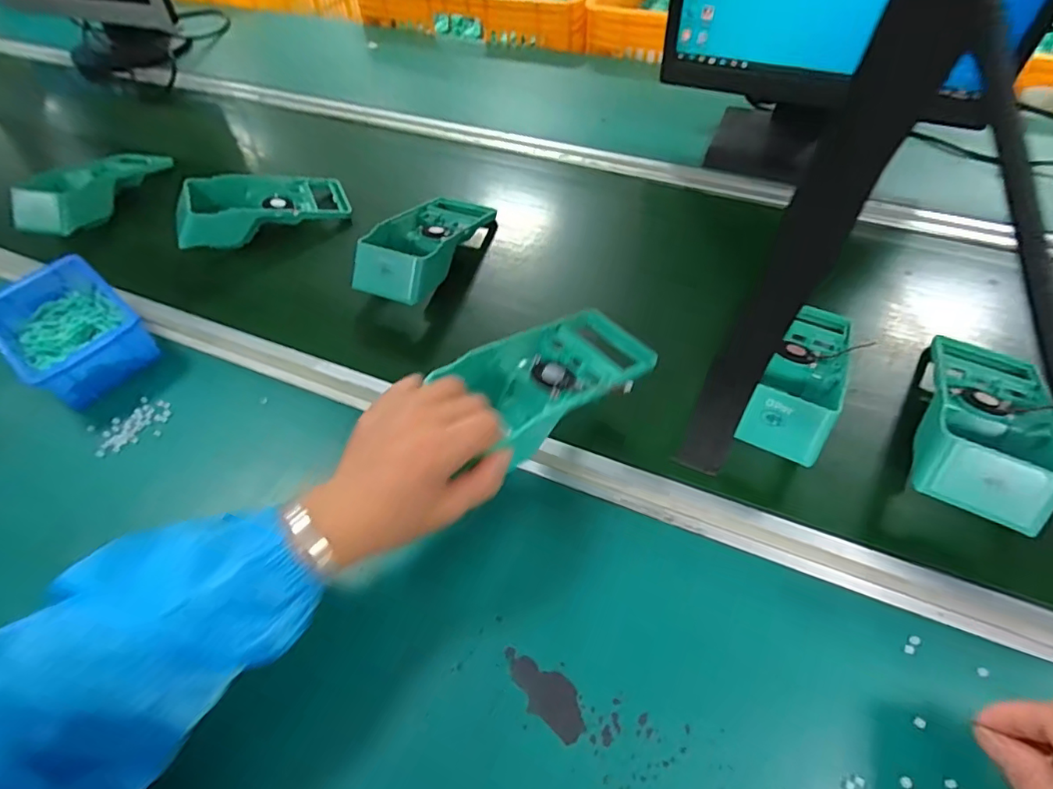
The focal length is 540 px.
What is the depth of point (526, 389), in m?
0.392
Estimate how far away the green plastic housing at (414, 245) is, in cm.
58.7
